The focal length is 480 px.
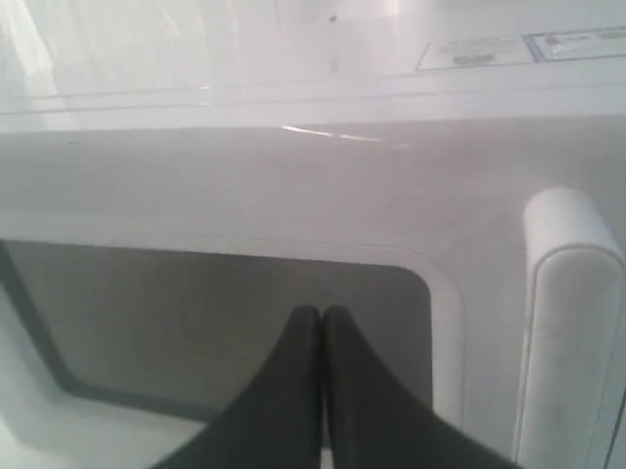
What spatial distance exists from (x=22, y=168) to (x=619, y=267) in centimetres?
21.5

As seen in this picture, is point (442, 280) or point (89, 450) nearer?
point (442, 280)

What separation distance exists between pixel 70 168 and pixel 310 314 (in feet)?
0.44

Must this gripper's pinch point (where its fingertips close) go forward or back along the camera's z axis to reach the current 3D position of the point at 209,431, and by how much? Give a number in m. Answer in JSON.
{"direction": "back", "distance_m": 0.052}

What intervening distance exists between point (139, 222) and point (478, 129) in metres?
0.13

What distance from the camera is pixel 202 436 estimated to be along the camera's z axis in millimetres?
67

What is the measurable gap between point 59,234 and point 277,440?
7.37 inches

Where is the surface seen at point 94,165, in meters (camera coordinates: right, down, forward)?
(-0.085, -0.018, 0.189)

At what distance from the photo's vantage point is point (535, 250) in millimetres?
123

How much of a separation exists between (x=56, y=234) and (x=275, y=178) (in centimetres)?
11.6

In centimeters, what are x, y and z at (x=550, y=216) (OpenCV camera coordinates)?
(6.3, 0.1, 12.9)

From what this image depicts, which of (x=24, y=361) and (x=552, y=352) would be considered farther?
(x=24, y=361)

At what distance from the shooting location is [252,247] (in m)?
0.18

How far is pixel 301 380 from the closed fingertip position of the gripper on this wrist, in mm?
39

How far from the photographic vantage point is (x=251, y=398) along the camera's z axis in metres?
0.08

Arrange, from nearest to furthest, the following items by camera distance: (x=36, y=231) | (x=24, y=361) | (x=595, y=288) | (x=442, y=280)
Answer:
(x=595, y=288) < (x=442, y=280) < (x=36, y=231) < (x=24, y=361)

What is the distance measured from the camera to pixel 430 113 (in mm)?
147

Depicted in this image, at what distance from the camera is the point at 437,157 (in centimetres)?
14.3

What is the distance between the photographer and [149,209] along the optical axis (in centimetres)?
19.1

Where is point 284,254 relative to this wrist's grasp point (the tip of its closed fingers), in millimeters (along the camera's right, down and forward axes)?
(-12, -18, 59)

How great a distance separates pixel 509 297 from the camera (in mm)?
155

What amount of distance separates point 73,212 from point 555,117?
0.603 ft

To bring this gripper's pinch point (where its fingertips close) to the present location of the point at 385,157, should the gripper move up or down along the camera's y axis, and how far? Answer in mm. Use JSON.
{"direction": "up", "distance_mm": 51}

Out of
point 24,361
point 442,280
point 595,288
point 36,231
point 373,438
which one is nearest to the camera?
point 373,438

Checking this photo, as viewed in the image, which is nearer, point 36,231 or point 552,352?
point 552,352

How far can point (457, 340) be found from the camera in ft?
0.55

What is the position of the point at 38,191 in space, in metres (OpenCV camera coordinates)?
(-0.116, -0.009, 0.207)
